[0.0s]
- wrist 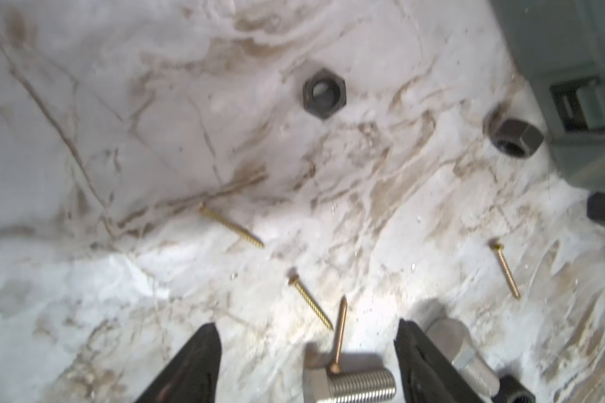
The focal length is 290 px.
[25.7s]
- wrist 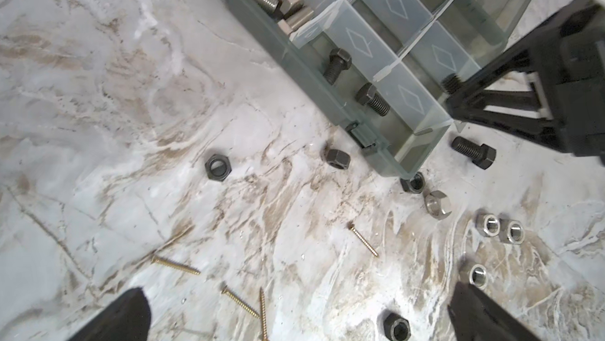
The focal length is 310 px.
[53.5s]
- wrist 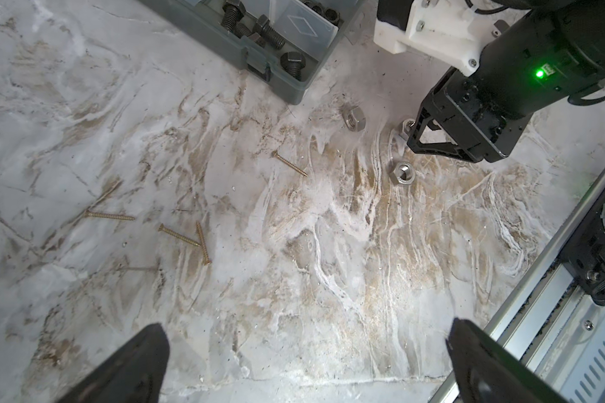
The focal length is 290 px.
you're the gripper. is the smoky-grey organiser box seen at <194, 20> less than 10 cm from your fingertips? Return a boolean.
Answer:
false
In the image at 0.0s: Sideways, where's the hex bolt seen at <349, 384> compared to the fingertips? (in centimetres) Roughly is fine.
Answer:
2 to the right
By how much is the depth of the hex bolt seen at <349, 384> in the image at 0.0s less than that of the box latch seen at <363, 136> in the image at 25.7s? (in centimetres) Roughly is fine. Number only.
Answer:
12
